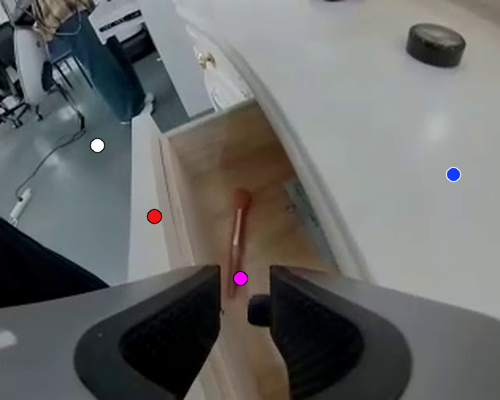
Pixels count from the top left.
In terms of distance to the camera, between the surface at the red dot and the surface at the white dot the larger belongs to the surface at the white dot.
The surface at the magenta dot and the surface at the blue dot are 20.7 cm apart.
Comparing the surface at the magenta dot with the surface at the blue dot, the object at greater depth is the surface at the magenta dot.
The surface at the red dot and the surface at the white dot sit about 172.3 cm from each other.
